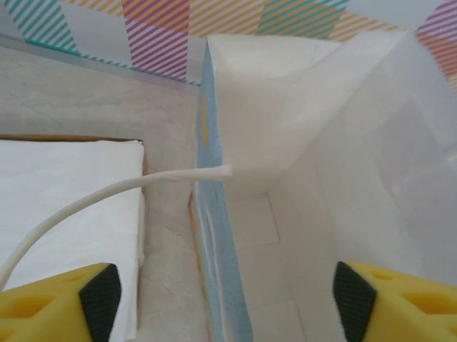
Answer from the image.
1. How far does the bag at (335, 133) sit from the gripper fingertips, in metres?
0.168 metres
